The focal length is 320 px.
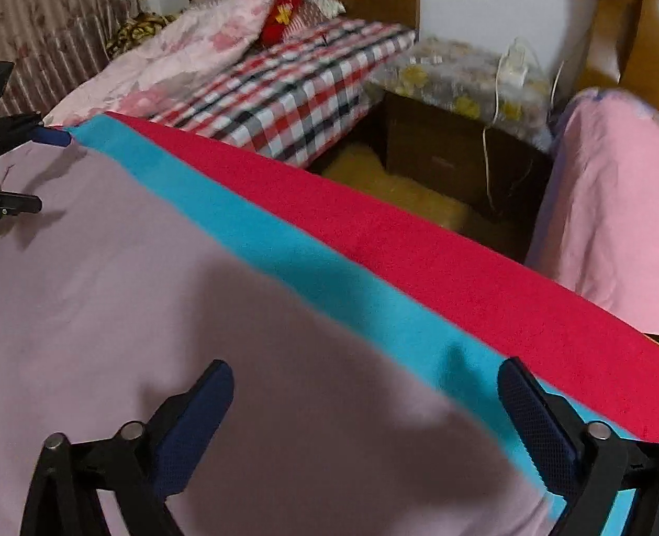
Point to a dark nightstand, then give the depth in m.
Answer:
(447, 147), 0.902 m

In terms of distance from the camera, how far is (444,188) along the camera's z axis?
3.413 feet

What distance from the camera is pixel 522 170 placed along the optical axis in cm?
77.8

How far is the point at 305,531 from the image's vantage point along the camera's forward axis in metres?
0.10

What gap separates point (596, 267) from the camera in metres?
0.26

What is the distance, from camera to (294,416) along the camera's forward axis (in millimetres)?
128

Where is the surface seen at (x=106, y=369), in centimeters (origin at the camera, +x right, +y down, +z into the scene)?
(-13.1, 5.6, 14.7)

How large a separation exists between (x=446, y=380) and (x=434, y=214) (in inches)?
39.05

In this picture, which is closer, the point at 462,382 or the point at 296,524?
the point at 296,524

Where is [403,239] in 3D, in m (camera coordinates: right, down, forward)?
(0.041, -0.016, 0.177)

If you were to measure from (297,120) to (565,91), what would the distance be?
0.93 metres

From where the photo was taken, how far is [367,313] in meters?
0.15

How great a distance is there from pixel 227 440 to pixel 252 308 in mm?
67

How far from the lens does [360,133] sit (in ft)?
4.13

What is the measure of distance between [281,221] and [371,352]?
0.10 m

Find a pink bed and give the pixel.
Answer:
(651,220)

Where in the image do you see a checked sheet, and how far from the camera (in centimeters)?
(290, 100), 70.3 centimeters

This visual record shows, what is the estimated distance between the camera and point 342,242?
0.18m

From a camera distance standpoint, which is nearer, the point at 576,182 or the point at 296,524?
the point at 296,524
